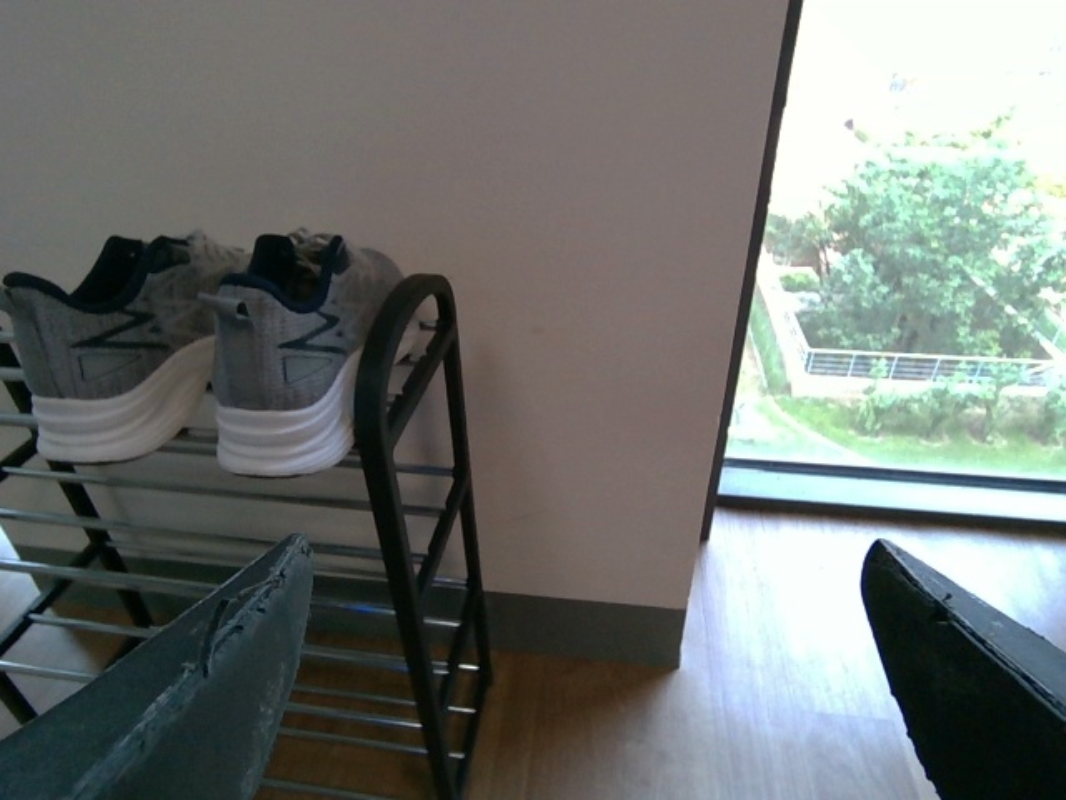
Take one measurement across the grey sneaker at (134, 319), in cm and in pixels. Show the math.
Actual size ~ 14.2 cm
Edges: (112, 237), (166, 440)
Size in the image = sqrt((166 - 112)**2 + (440 - 237)**2) = 210 px
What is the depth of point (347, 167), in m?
0.531
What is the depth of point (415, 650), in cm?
46.5
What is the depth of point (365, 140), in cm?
51.9
